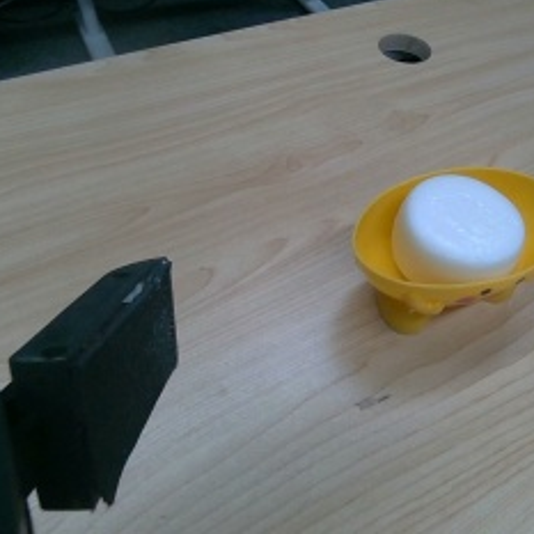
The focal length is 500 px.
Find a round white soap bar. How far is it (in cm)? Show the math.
Pixel: (461, 230)
Edges: (395, 229), (523, 229)
Apparent span = 523 - 395 = 128 px
Actual span: about 6.4 cm
Depth = focal length * actual span / apparent span = 500 * 6.4 / 128 = 25.0 cm
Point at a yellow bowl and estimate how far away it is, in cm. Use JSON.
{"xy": [413, 301], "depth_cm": 24.3}
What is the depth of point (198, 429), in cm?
24.0
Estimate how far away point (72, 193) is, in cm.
32.1
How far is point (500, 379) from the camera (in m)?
0.270
